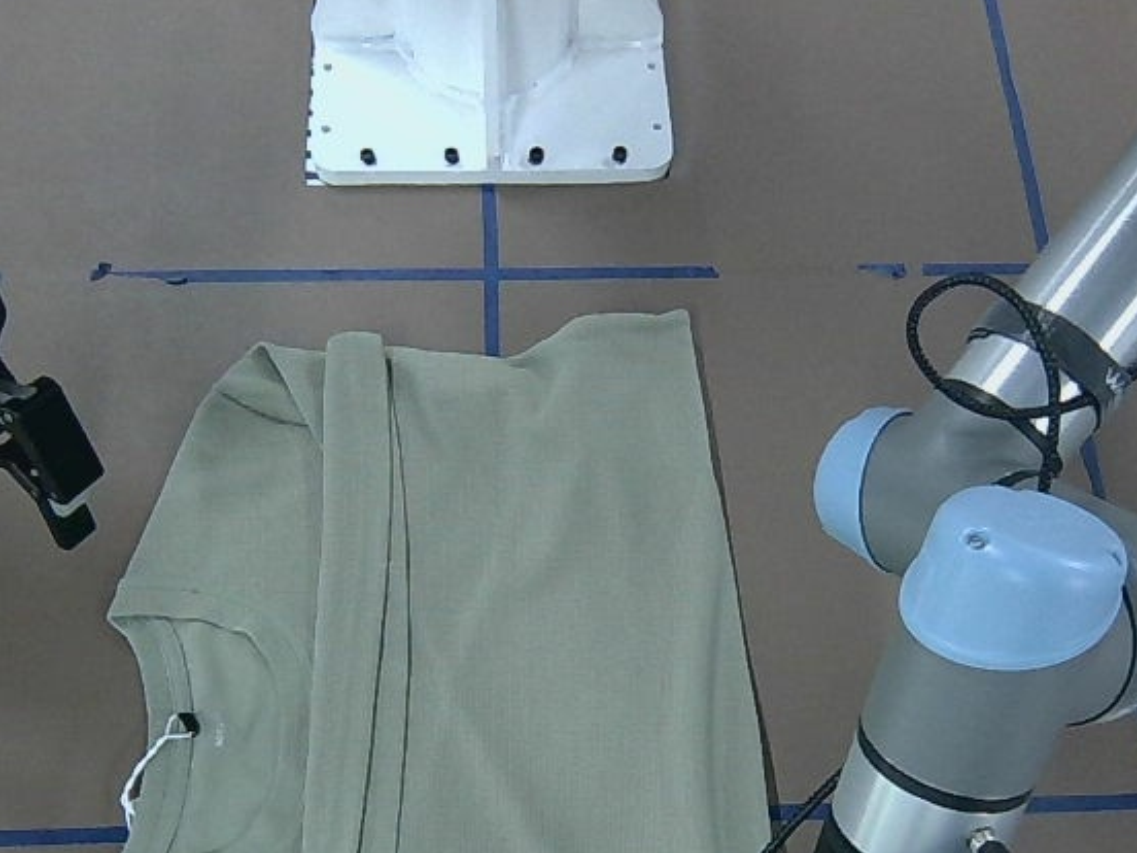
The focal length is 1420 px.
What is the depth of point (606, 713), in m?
0.85
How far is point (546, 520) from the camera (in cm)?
89.7
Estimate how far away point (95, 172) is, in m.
1.02
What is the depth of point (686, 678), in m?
0.85
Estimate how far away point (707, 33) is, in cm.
110.3
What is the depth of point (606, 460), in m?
0.90
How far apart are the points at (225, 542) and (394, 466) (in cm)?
11.7
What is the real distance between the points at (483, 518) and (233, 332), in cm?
22.5
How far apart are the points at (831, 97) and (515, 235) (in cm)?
27.3
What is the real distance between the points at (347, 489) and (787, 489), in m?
0.29
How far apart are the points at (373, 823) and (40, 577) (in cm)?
26.9
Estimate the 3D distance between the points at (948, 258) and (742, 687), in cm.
38.0
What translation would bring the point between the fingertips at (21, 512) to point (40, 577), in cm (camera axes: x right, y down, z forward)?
-3.5, 3.1, 11.6
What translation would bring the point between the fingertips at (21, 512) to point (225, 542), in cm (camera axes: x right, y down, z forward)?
7.7, 0.8, 12.7
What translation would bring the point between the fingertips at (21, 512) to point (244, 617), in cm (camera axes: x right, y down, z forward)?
9.4, 5.5, 10.7
